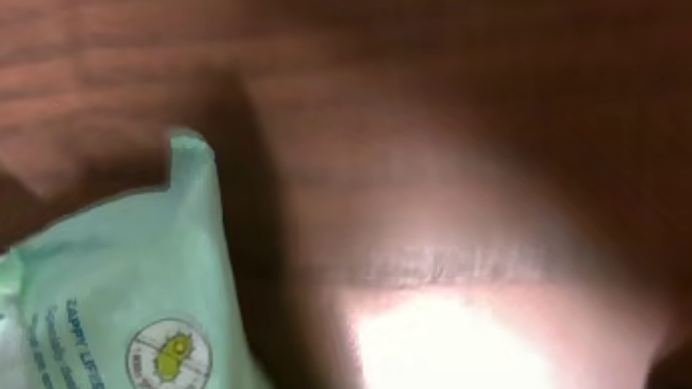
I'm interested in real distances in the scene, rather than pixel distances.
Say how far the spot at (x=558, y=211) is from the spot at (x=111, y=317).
6.7 cm.

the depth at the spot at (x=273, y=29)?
10.3 cm.

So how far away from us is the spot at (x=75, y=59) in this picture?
11.6 cm.

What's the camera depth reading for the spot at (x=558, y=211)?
9.6 cm.

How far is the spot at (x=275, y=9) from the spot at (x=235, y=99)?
1.6 cm.

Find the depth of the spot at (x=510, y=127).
9.6 cm.

